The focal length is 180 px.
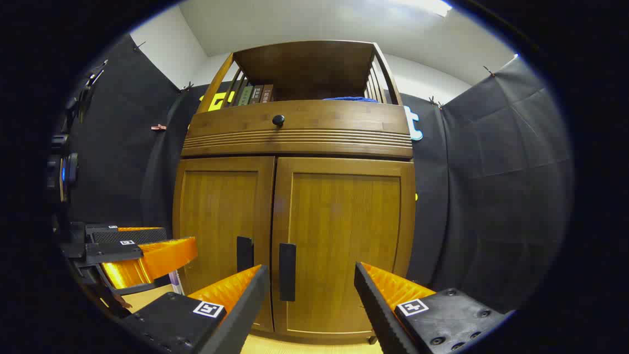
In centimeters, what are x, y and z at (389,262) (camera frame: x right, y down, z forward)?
(15.0, 18.7, 28.8)

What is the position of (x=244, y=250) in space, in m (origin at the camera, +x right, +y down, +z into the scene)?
(-0.131, 0.154, 0.284)

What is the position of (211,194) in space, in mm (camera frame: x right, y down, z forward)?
(-229, 41, 346)

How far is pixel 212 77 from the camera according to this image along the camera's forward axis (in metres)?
1.336

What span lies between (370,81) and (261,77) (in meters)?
0.511

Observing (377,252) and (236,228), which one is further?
(236,228)

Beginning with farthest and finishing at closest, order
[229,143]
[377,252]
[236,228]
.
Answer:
1. [229,143]
2. [236,228]
3. [377,252]

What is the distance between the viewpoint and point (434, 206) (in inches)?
33.81

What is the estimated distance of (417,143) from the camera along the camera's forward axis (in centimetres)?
93.6

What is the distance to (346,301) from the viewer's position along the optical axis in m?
0.278

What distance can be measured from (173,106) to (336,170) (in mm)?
1281

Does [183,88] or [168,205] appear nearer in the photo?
[168,205]

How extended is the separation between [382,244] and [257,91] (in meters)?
0.780

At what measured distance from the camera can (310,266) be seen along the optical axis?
30.1 cm

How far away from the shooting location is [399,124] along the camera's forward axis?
34.6 centimetres

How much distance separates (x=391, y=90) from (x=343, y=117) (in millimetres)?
198

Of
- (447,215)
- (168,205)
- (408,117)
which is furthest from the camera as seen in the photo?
(408,117)

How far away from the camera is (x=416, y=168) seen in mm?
904

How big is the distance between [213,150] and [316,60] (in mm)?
605

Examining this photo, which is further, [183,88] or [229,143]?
[183,88]

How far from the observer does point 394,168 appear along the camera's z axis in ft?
1.059

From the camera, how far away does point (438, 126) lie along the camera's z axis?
97.1 centimetres

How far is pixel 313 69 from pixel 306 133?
545mm
